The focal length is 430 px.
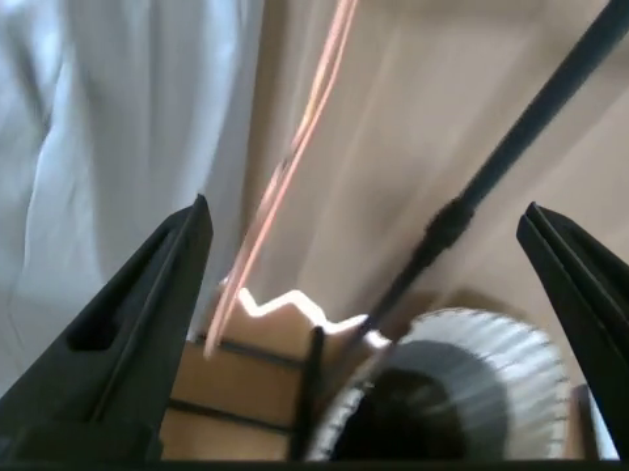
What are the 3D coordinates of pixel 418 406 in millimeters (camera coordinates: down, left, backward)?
(416, -255, -1016)

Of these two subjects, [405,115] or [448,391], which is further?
[448,391]

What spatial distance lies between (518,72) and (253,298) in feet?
2.66

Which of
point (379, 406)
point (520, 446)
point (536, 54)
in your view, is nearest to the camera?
point (536, 54)

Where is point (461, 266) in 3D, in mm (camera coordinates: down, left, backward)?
(64, -308, -867)

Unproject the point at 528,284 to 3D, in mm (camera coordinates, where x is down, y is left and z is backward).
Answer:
(103, -449, -862)

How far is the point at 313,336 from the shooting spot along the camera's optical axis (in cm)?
111.4

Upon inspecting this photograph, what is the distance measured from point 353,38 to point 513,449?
2.480 ft

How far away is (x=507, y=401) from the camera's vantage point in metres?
0.84

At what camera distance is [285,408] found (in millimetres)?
1023

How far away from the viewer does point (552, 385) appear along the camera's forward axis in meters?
0.74

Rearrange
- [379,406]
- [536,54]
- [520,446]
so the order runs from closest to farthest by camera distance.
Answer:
[536,54], [520,446], [379,406]

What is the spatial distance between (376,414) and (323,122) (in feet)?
2.35

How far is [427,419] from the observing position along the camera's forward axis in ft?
3.29

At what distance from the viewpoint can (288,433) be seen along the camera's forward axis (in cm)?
99.1

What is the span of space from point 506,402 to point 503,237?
1.121 ft

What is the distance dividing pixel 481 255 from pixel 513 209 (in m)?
0.13

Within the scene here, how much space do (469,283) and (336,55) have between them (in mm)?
562

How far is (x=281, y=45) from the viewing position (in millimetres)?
580

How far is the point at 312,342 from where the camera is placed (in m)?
1.11

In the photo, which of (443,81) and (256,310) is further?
(256,310)

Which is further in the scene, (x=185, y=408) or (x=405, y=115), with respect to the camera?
(x=185, y=408)

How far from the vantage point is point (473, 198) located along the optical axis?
38.9 cm
